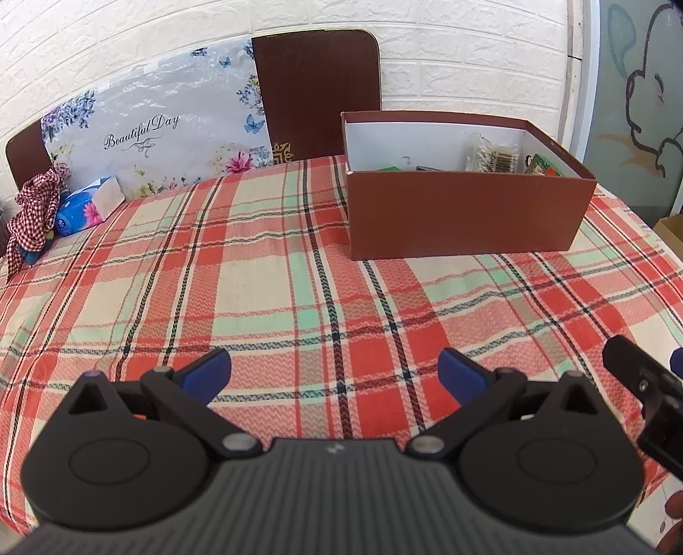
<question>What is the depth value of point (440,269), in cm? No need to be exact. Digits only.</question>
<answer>31</answer>
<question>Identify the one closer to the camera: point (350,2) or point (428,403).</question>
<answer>point (428,403)</answer>
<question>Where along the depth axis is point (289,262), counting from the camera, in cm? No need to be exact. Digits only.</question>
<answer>34</answer>
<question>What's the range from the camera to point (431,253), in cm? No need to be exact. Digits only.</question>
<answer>33</answer>
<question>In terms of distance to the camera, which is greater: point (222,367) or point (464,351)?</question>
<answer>point (464,351)</answer>
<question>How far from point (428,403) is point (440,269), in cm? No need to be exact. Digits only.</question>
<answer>15</answer>
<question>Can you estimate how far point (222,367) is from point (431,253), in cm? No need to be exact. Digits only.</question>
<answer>26</answer>
